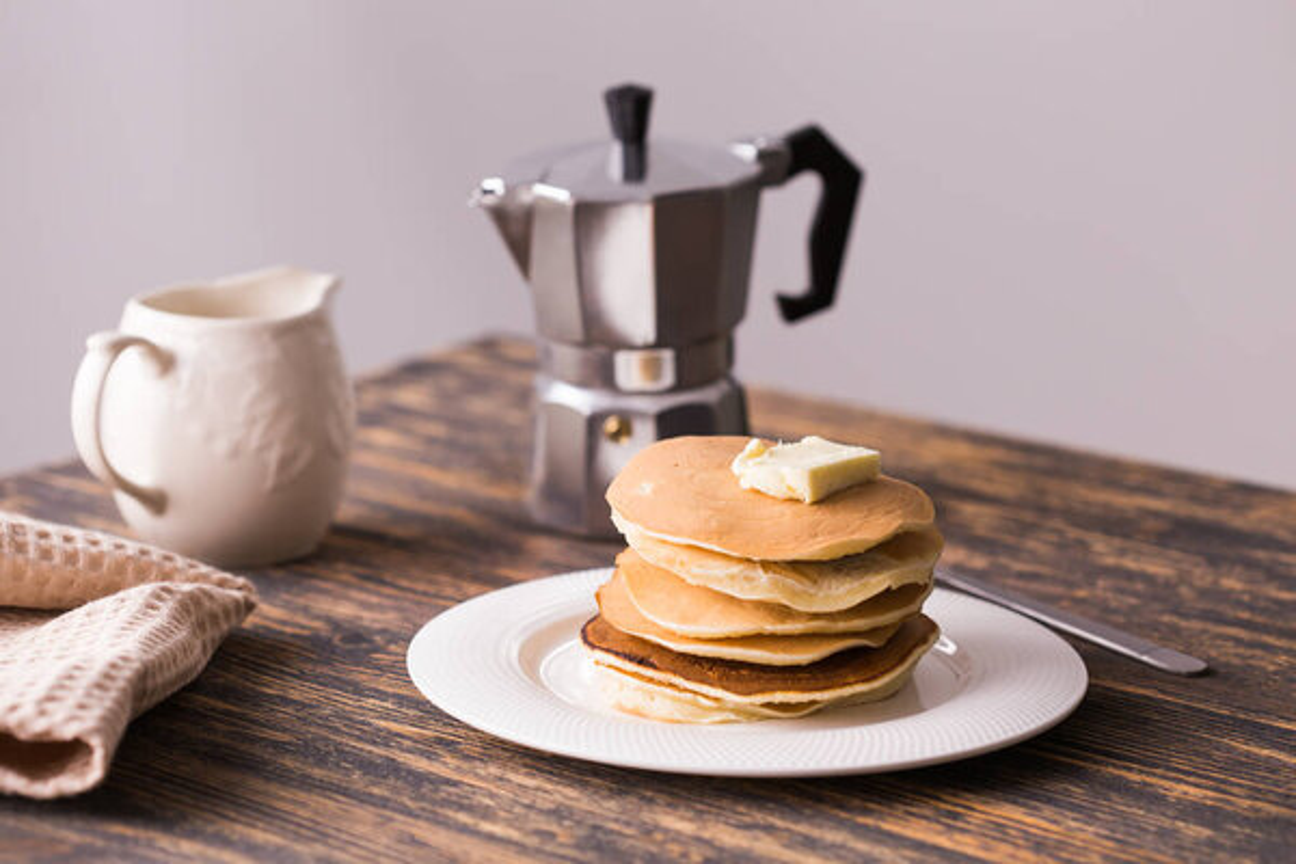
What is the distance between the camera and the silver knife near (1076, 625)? 85.0 cm
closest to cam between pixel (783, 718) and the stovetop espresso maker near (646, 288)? Pixel (783, 718)
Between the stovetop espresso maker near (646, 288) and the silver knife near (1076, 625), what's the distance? 21.5 cm
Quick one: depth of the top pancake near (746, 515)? 74.1 cm
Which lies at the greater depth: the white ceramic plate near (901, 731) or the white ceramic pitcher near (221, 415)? The white ceramic pitcher
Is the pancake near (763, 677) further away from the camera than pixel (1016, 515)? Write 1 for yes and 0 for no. 0
